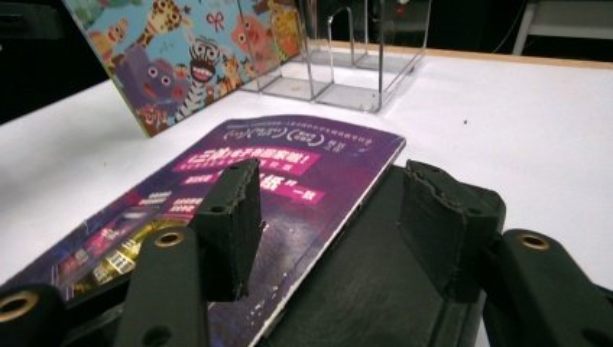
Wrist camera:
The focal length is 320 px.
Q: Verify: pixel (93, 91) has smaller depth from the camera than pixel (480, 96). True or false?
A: false
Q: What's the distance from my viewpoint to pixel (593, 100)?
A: 287mm
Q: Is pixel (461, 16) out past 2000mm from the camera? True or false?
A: false
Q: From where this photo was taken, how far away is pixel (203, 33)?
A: 362mm
